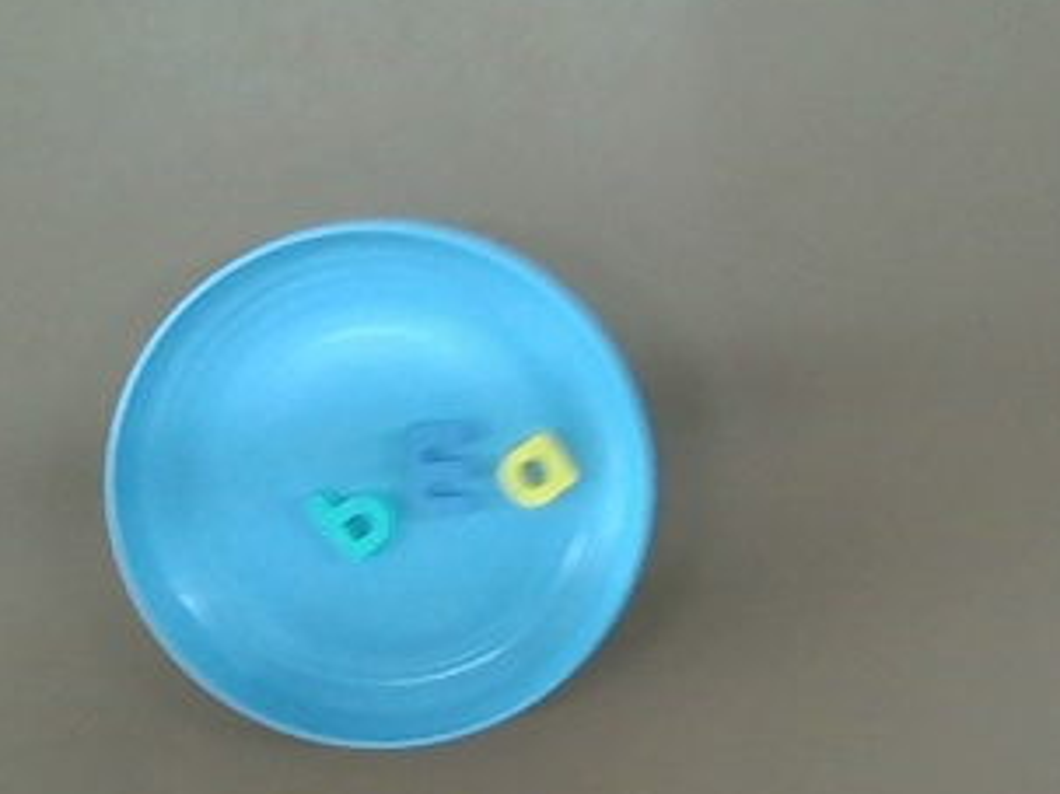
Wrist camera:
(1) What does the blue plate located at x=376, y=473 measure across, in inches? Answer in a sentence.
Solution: From the image, the width of the blue plate located at x=376, y=473 is estimated at 7.8 in.
